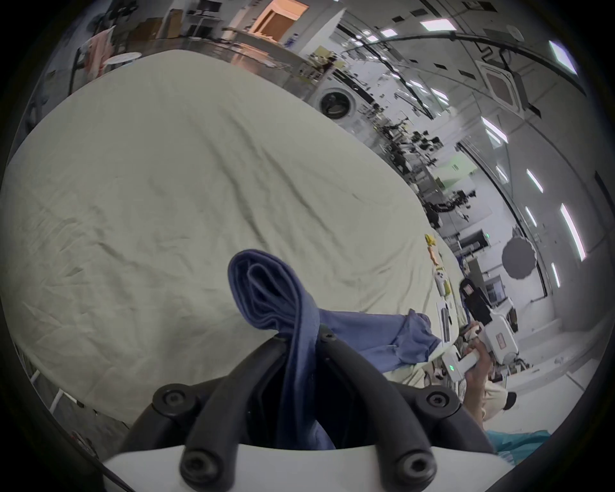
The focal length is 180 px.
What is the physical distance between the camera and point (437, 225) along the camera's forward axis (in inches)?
149.30

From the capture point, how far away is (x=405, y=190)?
109.2 centimetres

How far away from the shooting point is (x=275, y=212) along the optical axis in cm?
31.5

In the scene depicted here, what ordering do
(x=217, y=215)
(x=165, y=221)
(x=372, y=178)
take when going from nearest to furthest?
1. (x=165, y=221)
2. (x=217, y=215)
3. (x=372, y=178)

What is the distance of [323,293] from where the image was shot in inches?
12.36

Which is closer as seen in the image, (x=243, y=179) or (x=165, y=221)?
(x=165, y=221)

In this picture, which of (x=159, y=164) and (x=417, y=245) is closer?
(x=159, y=164)

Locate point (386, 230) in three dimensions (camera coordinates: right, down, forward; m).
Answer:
(0.265, -0.054, 0.579)

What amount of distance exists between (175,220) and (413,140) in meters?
6.745

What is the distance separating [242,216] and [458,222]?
5.574m

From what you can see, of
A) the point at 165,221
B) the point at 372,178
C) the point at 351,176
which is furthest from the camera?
the point at 372,178

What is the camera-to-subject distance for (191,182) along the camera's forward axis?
0.231 metres

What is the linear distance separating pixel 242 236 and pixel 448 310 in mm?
1012

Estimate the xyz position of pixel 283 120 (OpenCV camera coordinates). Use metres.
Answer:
(-0.078, -0.402, 0.486)

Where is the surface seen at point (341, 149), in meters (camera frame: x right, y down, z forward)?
(0.138, -0.396, 0.665)

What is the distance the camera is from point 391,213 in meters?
0.680

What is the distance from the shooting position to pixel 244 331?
20.6 cm

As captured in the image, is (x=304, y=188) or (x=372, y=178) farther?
(x=372, y=178)

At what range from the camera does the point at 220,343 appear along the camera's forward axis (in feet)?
0.596

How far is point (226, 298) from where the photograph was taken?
0.689ft

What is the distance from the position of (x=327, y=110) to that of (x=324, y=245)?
2105 mm

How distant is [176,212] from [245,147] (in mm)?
209

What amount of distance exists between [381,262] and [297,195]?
295 millimetres
